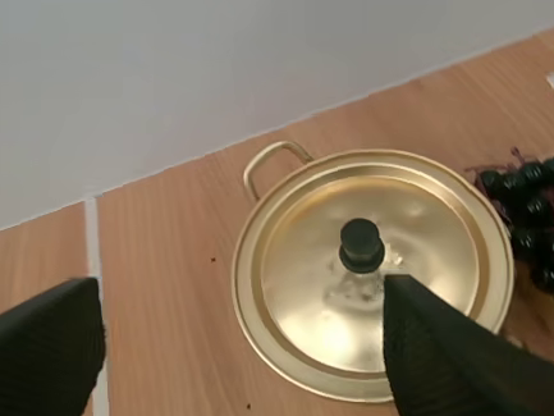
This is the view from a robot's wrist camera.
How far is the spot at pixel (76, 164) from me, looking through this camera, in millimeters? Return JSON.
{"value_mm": 456}
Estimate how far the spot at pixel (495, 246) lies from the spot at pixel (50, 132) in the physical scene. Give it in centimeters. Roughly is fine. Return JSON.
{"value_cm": 36}
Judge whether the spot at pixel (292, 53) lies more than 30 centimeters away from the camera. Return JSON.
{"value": true}
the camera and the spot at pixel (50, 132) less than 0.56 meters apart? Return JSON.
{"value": true}
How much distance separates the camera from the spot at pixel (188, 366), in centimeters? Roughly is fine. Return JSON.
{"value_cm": 37}
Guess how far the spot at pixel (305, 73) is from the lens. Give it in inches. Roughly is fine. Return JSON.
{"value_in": 17}
